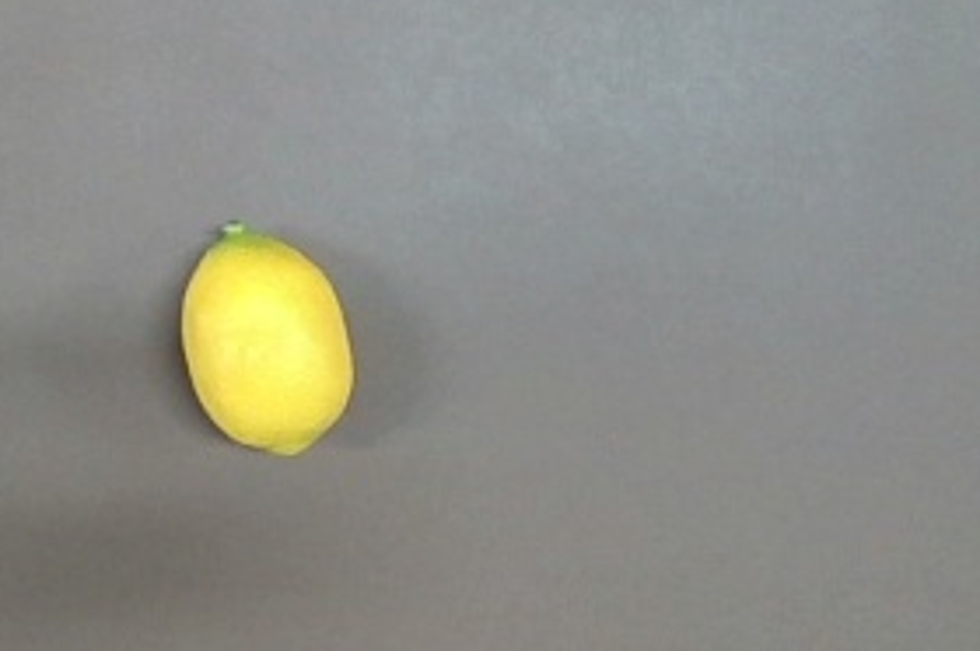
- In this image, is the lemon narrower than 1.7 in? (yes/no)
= no
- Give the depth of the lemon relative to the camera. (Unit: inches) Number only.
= 20.2
